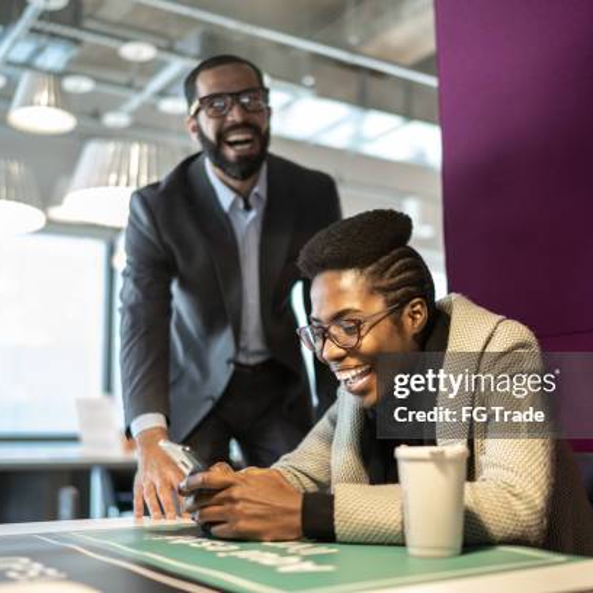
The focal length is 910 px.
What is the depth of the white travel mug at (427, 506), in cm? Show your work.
Edges: (430, 446), (437, 557)
Physical size ≈ 12.5 cm
Size in the image = √((437 - 430)² + (557 - 446)²) = 111 px
Depth = focal length × physical size / size in the image = 910 × 12.5 / 111 = 102.5 cm
